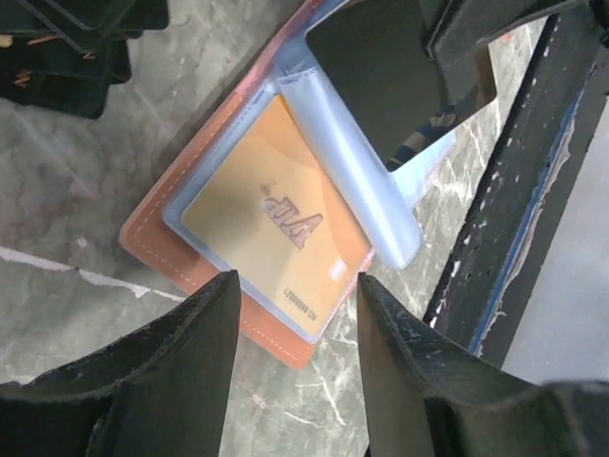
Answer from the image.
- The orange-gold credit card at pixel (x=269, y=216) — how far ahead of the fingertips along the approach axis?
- ~1.3 inches.
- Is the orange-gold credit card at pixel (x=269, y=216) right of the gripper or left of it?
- Left.
